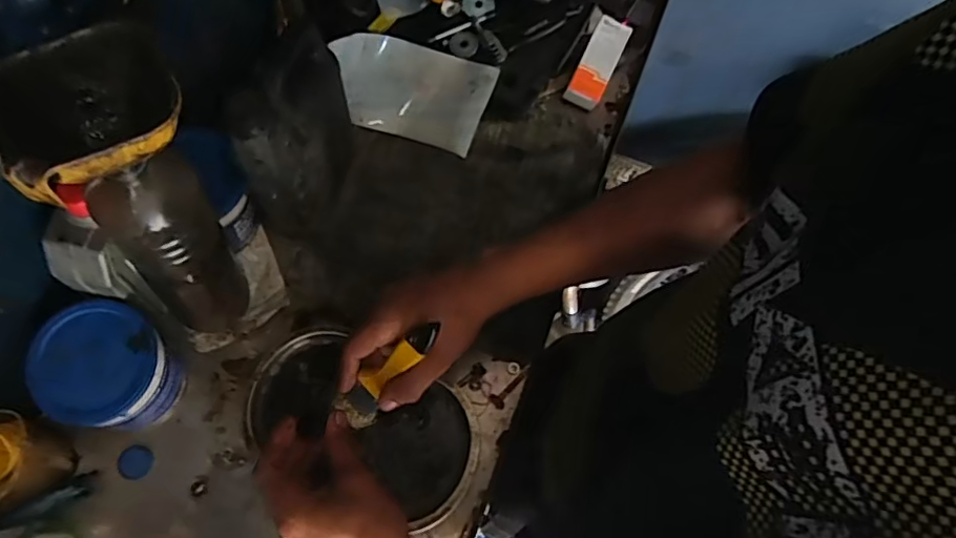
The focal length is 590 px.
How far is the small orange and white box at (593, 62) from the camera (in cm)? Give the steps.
Edges: (617, 20), (578, 106)
Actual span across the line of sight ~ 10.9 cm
Span in the image = sqrt((617 - 578)**2 + (106 - 20)**2) = 94 px
Depth = focal length * actual span / span in the image = 590 * 10.9 / 94 = 68.4 cm
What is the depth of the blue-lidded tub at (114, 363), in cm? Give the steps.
Edges: (23, 367), (183, 368)
Actual span across the line of sight ~ 14.4 cm
Span in the image = sqrt((183 - 23)**2 + (368 - 367)**2) = 160 px
Depth = focal length * actual span / span in the image = 590 * 14.4 / 160 = 53.1 cm
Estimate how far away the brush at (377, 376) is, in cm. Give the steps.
Edges: (436, 323), (347, 421)
Actual span across the line of sight ~ 11.4 cm
Span in the image = sqrt((436 - 347)**2 + (421 - 323)**2) = 132 px
Depth = focal length * actual span / span in the image = 590 * 11.4 / 132 = 51.0 cm
